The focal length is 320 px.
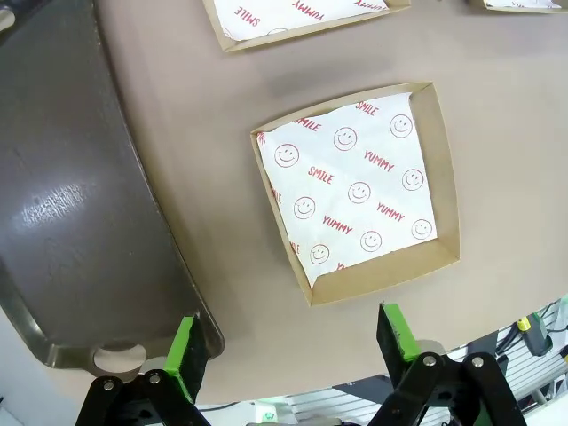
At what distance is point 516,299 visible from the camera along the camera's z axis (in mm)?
286

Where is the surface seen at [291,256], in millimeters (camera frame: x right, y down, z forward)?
(6, 30, 245)

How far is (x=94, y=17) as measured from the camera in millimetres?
190

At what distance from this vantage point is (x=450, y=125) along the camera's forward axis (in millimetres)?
224

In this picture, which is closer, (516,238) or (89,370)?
(516,238)

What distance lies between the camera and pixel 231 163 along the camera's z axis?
23.8cm

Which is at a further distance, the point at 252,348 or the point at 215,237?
the point at 252,348

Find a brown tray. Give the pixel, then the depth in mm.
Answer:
(63, 194), 245 mm

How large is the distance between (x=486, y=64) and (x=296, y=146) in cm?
17.5

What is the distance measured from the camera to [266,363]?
0.310 m

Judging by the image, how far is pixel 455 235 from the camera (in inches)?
9.08

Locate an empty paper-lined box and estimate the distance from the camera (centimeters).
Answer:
(358, 191), 24.5 centimeters

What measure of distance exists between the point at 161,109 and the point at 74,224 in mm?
139

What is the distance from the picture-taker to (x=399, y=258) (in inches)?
10.13

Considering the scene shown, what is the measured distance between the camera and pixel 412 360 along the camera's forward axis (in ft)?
0.314

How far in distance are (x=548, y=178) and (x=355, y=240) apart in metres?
0.208

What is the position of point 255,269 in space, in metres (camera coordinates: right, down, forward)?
(-0.024, 0.044, 0.270)

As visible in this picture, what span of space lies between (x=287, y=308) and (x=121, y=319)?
0.569 feet
